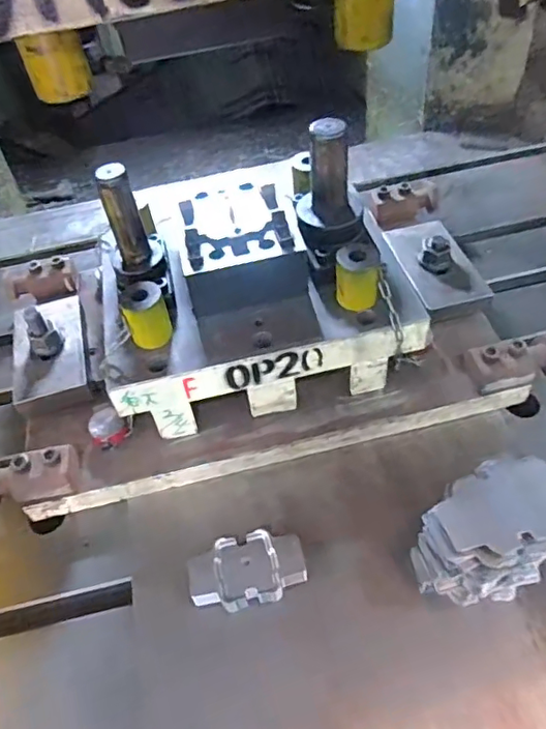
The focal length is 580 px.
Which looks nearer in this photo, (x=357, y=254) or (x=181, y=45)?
(x=357, y=254)

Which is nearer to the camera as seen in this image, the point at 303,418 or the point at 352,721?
the point at 352,721

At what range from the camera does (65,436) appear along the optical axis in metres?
0.660

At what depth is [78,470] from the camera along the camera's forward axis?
599mm

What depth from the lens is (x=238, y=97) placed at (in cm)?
201.4

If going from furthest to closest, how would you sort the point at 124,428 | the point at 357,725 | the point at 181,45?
1. the point at 181,45
2. the point at 124,428
3. the point at 357,725

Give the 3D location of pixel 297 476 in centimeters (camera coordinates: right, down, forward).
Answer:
(2.5, 11.8, 61.3)

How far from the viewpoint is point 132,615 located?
0.540 meters

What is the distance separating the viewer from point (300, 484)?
60.8cm

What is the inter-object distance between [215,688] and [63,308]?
477 mm

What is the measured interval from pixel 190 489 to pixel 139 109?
178.9 centimetres

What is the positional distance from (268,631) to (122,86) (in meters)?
1.951

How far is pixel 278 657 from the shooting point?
51.4 cm

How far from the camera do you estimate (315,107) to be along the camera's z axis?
2.009 meters

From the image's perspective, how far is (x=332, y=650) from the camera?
51.1 cm

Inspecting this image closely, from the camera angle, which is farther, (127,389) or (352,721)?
(127,389)

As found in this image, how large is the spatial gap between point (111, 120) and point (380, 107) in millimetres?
1091

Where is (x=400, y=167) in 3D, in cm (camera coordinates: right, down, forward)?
(23.3, -36.0, 104.9)

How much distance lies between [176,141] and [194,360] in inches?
68.42

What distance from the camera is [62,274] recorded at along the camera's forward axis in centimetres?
80.6

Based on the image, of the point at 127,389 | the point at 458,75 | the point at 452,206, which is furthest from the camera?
the point at 458,75

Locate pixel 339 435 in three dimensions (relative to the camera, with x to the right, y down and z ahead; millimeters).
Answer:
(72, 76, 625)

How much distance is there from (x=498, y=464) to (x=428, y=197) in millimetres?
492
